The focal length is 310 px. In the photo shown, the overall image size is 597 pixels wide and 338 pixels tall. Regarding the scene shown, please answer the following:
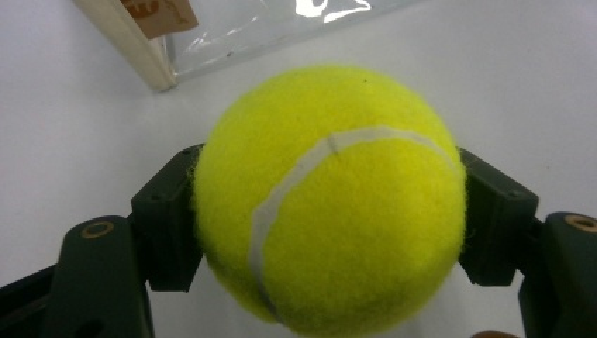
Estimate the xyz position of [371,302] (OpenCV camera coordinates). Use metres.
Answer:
(0.015, 0.026, 0.061)

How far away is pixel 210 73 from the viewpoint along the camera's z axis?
0.130 meters

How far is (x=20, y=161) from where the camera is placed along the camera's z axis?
5.12 inches

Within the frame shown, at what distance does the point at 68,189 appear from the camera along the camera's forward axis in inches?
5.00

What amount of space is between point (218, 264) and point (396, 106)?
5.3 centimetres

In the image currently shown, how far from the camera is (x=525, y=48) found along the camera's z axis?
123 mm

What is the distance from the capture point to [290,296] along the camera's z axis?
0.061 m

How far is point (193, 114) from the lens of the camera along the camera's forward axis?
0.419 feet

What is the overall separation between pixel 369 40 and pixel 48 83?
0.141 m

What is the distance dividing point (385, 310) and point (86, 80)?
0.147 metres

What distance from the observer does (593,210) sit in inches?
4.45

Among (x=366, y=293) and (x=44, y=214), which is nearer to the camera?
(x=366, y=293)

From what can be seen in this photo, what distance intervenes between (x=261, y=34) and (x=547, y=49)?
0.117 meters

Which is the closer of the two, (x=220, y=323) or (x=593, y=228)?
(x=593, y=228)

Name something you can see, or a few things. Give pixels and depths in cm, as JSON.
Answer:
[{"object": "yellow tennis ball", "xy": [331, 202], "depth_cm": 5.9}]

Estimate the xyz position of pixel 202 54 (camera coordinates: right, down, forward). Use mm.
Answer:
(-41, -49, 131)

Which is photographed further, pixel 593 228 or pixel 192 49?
pixel 192 49

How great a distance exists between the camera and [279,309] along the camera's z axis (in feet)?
0.209
